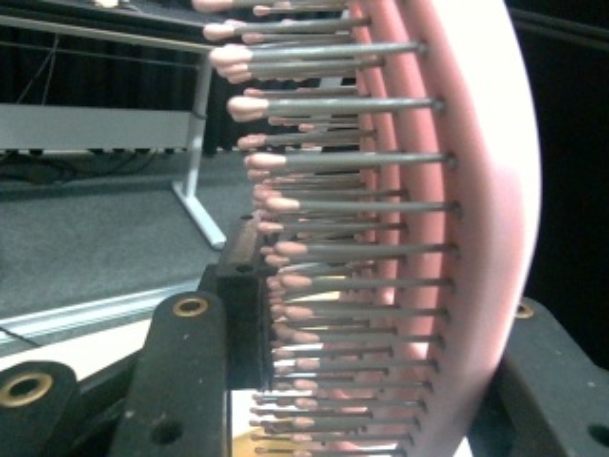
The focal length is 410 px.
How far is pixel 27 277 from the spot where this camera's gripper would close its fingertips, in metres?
1.38

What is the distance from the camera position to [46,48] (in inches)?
55.24

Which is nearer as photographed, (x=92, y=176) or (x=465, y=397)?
(x=465, y=397)

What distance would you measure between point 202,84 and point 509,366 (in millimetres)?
1577

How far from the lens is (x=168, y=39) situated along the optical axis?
2.950 feet

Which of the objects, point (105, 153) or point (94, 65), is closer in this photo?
point (94, 65)

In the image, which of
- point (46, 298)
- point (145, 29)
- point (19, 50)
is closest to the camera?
point (145, 29)

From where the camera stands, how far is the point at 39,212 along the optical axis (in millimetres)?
1468

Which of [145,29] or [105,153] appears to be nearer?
[145,29]

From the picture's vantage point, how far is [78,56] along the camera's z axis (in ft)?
4.88

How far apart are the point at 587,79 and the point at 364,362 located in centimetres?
112.3

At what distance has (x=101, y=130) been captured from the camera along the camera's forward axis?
57.80 inches

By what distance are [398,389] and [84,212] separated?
5.575 feet

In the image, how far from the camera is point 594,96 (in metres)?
0.93

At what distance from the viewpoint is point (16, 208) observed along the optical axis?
57.23 inches

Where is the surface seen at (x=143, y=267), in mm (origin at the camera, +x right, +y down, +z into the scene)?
(-543, 132, 1375)

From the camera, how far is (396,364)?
6.9 centimetres

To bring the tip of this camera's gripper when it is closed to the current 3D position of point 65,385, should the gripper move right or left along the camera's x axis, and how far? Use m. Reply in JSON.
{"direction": "left", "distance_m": 0.039}

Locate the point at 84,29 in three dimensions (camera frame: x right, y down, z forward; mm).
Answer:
(-423, -383, 776)

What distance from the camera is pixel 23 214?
143.8cm

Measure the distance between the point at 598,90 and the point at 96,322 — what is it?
1.37 m

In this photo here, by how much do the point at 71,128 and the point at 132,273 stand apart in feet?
1.83

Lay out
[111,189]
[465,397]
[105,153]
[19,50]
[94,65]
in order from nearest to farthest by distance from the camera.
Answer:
[465,397] → [19,50] → [94,65] → [111,189] → [105,153]

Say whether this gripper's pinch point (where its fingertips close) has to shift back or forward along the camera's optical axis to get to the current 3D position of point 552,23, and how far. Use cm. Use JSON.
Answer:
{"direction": "forward", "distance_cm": 85.2}

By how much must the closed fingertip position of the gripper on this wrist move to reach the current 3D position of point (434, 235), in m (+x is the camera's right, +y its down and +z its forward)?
(0.014, -0.007, -0.052)

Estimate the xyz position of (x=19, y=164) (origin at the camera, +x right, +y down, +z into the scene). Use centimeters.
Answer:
(-119.3, -26.8, 168.0)

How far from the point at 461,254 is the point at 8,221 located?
1.69m
